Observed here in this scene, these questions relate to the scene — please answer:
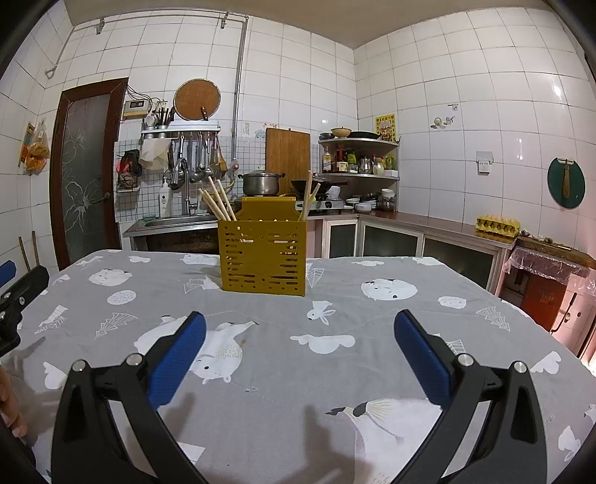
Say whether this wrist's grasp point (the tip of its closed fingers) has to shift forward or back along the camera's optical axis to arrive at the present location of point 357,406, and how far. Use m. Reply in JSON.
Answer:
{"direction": "forward", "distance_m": 0.037}

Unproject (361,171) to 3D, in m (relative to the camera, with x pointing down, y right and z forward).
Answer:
(-0.653, 0.559, 1.928)

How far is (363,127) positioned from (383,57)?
88.1 cm

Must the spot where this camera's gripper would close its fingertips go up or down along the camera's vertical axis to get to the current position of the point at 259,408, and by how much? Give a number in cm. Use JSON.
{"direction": "down", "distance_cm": 10.9}

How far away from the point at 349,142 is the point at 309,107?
0.517 metres

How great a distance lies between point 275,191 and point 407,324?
145.8 cm

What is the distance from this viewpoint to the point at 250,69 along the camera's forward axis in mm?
1521

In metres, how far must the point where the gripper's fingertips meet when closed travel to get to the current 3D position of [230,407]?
0.130

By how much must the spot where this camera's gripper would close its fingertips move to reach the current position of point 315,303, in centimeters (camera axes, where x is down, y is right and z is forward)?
(5.9, 2.5, 23.3)

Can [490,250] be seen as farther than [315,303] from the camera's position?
Yes

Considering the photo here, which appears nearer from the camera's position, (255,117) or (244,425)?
(244,425)

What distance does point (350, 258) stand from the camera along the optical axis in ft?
1.884

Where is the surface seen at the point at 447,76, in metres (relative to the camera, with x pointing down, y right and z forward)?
(-1.410, 1.247, 1.214)

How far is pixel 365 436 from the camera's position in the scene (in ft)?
0.431

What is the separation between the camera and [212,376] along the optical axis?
19.6cm

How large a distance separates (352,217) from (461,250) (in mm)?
821

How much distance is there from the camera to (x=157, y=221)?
1.233 metres

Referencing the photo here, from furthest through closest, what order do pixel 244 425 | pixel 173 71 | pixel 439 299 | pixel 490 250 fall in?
1. pixel 173 71
2. pixel 490 250
3. pixel 439 299
4. pixel 244 425

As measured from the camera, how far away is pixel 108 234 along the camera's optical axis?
127.2 centimetres

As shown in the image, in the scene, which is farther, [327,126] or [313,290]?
[327,126]

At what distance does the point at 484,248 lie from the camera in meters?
0.880

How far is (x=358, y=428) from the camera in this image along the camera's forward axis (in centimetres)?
14.1

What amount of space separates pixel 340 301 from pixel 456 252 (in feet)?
3.528

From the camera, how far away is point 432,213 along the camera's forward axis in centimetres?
168.1

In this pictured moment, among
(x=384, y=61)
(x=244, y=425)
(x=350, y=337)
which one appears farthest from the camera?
(x=384, y=61)

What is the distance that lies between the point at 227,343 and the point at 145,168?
4.917 ft

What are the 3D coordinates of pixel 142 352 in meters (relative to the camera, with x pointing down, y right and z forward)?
(0.131, -0.191, 0.208)
